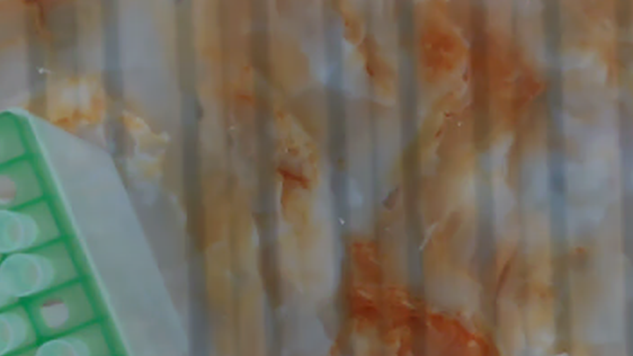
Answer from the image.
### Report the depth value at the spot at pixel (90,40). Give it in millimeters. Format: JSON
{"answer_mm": 457}

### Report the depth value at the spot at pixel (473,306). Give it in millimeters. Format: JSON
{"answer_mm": 443}

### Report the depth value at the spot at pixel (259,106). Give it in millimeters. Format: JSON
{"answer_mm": 452}

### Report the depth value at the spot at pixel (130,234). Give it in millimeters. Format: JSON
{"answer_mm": 423}

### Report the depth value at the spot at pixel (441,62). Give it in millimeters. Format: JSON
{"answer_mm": 451}

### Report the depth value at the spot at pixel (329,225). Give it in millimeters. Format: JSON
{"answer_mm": 447}

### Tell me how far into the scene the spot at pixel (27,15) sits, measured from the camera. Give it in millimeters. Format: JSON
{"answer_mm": 458}

